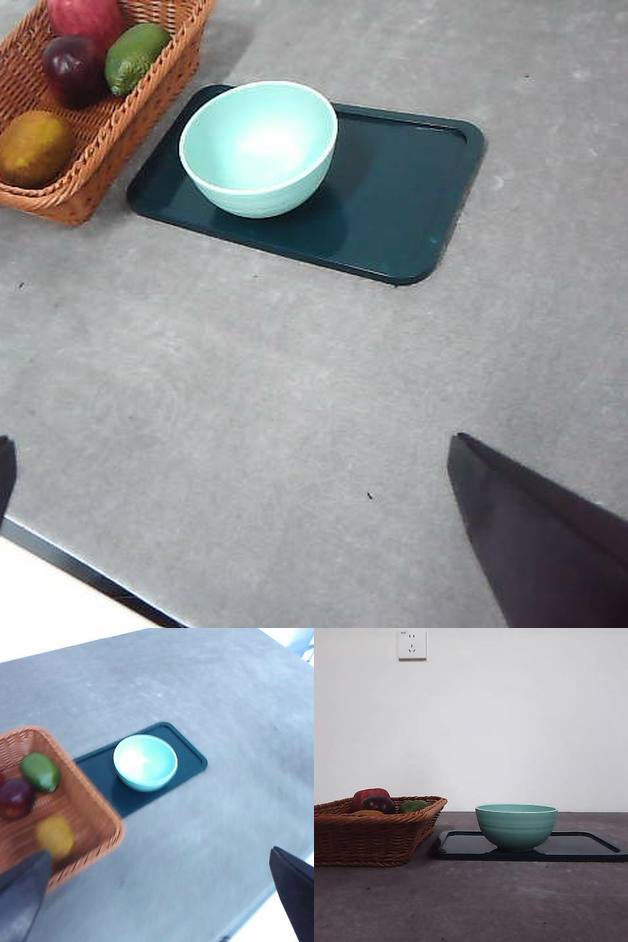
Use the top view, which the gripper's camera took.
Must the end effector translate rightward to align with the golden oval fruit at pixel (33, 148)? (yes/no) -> No.
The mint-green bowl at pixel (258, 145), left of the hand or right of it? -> Right, as far as I can tell.
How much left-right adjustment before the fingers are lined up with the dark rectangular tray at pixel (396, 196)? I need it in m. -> Looks like 0.127 metres right.
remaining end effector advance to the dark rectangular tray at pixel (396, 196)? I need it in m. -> Roughly 0.353 metres.
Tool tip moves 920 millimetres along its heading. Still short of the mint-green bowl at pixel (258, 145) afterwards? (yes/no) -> No.
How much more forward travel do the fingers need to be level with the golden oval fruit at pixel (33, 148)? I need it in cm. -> Roughly 40.6 centimetres ahead of the tips.
